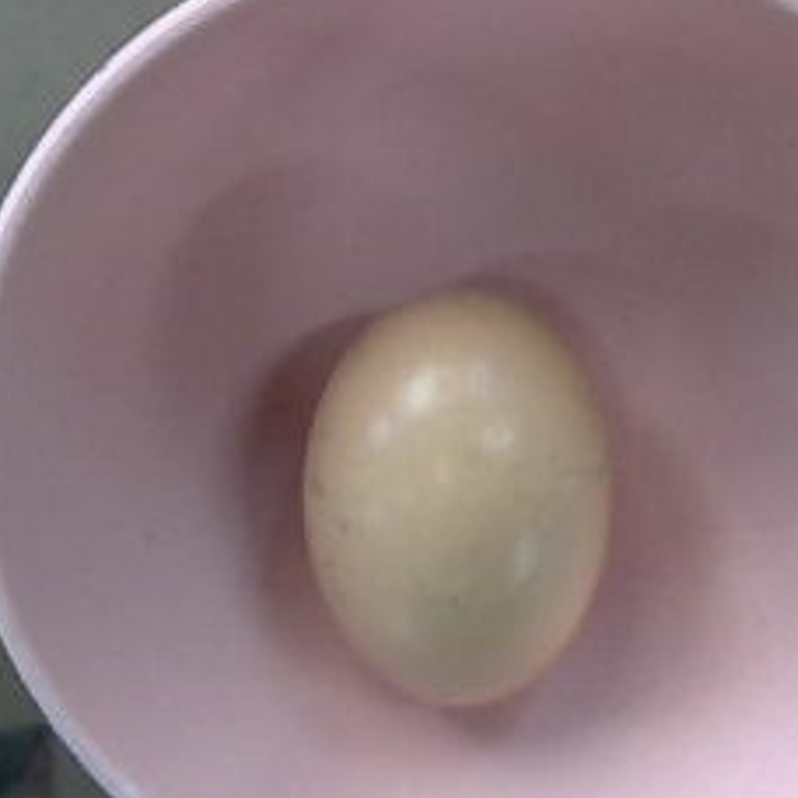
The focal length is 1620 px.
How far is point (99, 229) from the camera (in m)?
0.207
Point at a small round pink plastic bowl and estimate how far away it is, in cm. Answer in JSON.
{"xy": [600, 120], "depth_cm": 22.7}
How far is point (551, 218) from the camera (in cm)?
23.6
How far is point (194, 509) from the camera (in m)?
0.233
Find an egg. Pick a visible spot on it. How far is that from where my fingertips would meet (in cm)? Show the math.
Where the fingertips would meet: pixel (537, 761), depth ~ 16.0 cm
Egg: pixel (460, 463), depth ~ 21.4 cm
Forward = object depth - fingertip depth = 21.4 - 16.0 = 5.4 cm
Right of the fingertips ~ -0.6 cm
Down from the fingertips ~ -2.0 cm
Straight-line distance = sqrt(forward**2 + right**2 + down**2) = sqrt(5.4**2 + (-0.6)**2 + (-2.0)**2) = 5.8 cm
